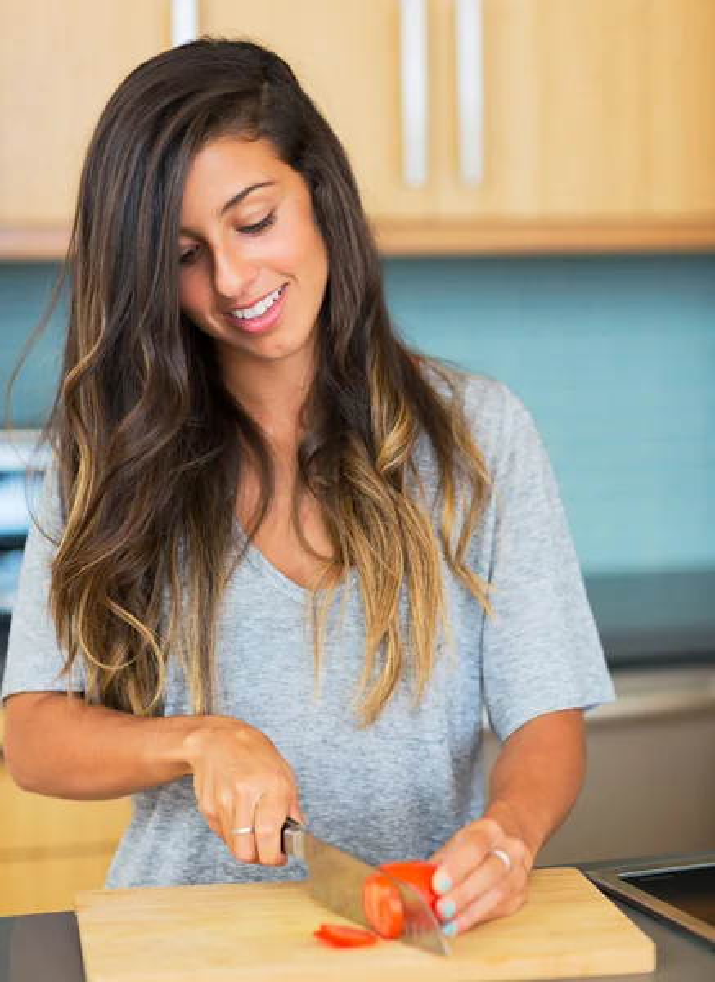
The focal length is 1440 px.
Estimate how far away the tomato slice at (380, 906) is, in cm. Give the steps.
Edges: (379, 871), (386, 940)
Real size ≈ 5.1 cm
Apparent size = sqrt((386 - 379)^2 + (940 - 871)^2) = 69 px
Distance = focal length * real size / apparent size = 1440 * 5.1 / 69 = 106.4 cm
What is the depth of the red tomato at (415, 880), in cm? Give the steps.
Edges: (380, 865), (435, 908)
Real size ≈ 5.4 cm
Apparent size = sqrt((435 - 380)^2 + (908 - 865)^2) = 70 px
Distance = focal length * real size / apparent size = 1440 * 5.4 / 70 = 111.1 cm
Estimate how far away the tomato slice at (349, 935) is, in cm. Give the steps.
Edges: (313, 933), (377, 940)
Real size ≈ 4.9 cm
Apparent size = sqrt((377 - 313)^2 + (940 - 933)^2) = 64 px
Distance = focal length * real size / apparent size = 1440 * 4.9 / 64 = 110.3 cm
